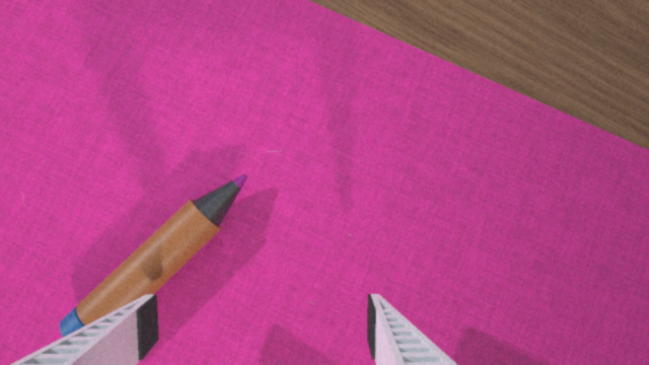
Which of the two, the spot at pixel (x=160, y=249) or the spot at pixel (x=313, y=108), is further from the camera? the spot at pixel (x=313, y=108)
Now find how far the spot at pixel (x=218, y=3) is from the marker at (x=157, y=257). 126 mm
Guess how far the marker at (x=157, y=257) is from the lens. 156 mm
